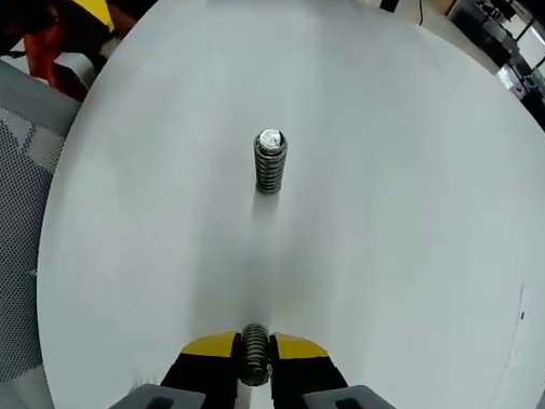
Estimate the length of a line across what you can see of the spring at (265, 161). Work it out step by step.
Actual span ≈ 1.4 cm
Opposite edges: (255, 161), (284, 161)
Apparent span = 284 - 255 = 29 px
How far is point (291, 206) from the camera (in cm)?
14.7
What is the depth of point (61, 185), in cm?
16.1
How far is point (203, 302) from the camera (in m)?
0.141
